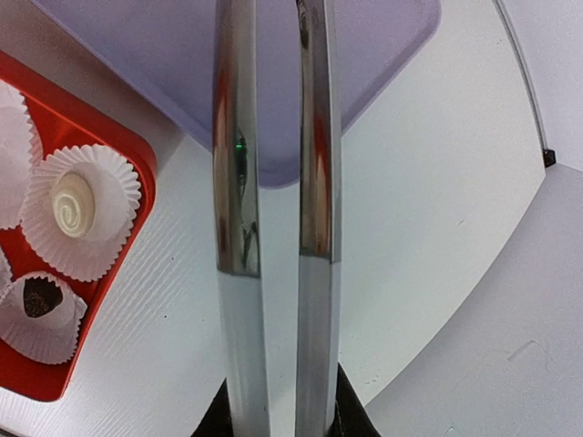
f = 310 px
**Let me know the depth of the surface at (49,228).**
0.151m

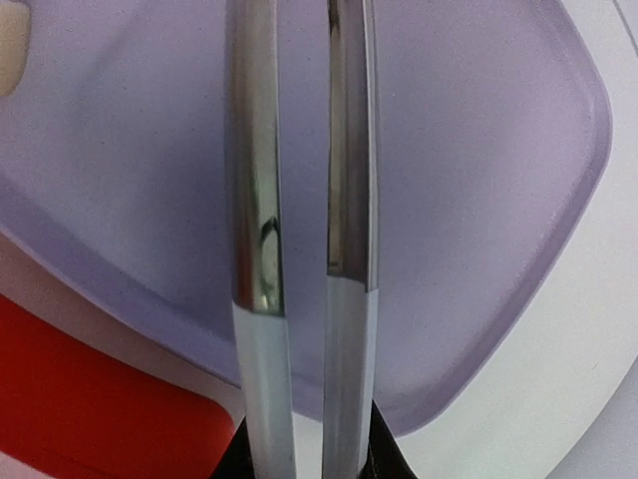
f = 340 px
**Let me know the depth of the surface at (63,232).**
0.093m

